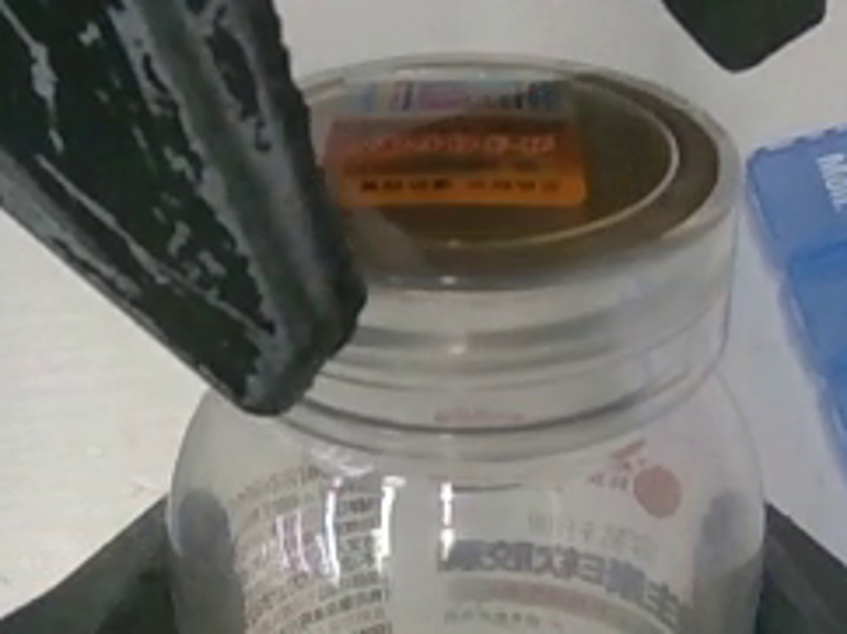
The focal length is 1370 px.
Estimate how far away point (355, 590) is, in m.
0.097
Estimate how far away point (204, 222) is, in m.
0.077
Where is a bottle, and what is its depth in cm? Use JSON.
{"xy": [467, 576], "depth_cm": 9.5}
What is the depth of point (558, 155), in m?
0.096
